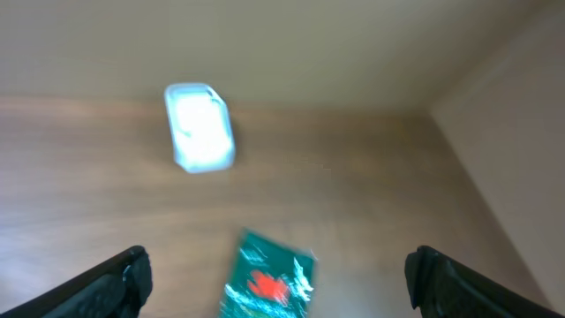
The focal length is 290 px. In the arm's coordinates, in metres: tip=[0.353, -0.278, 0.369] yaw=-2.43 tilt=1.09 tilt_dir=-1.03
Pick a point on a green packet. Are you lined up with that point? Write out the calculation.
Green packet: pixel (267, 291)
Spot straight below the gripper: below the picture
Gap right in the picture ≈ 0.103 m
Gap up in the picture ≈ 0.059 m
Picture right, in the arm's axes = (cos(yaw), sin(yaw)) = (cos(-2.43), sin(-2.43)) = (-0.757, -0.653)
Picture up, in the arm's axes = (-sin(yaw), cos(yaw)) = (0.653, -0.757)
Move = gap right × picture right + gap up × picture up = 0.103 × (-0.757, -0.653) + 0.059 × (0.653, -0.757) = (-0.039, -0.112) m
Goal = tip + move = (0.353, -0.278) + (-0.039, -0.112) = (0.314, -0.390) m
Distance to move = √((-0.039)² + (-0.112)²) = 0.119 m
Lined up (within 0.02 m)? 0.119 ≥ 0.02, so no
